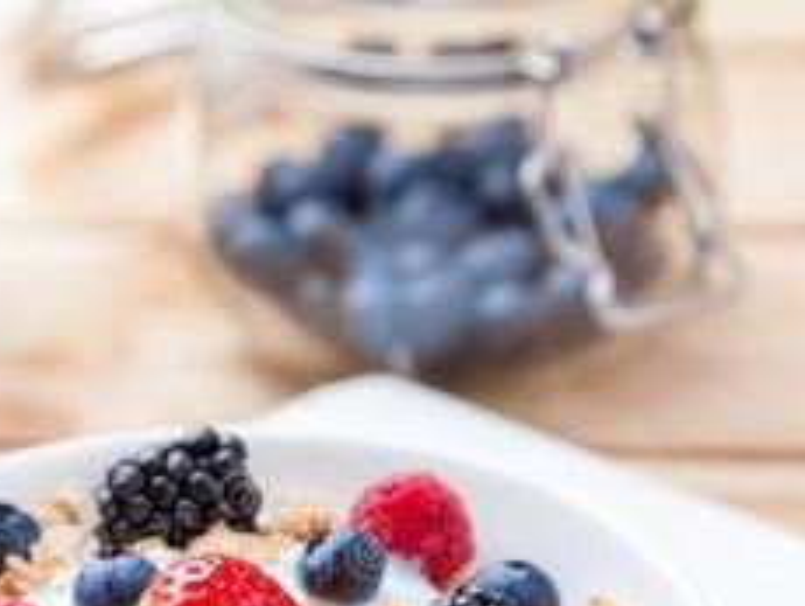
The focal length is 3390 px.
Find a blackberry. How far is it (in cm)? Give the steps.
Pixel: (176, 492)
Endpoints: (99, 513), (246, 474)
Apparent span = √((246 − 99)² + (513 − 474)²) = 152 px
Real span ≈ 2.4 cm
Depth = focal length × real span / apparent span = 3390 × 2.4 / 152 = 53.5 cm
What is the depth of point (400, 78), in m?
0.662
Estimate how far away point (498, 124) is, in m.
0.676
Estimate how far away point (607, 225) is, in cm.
67.9
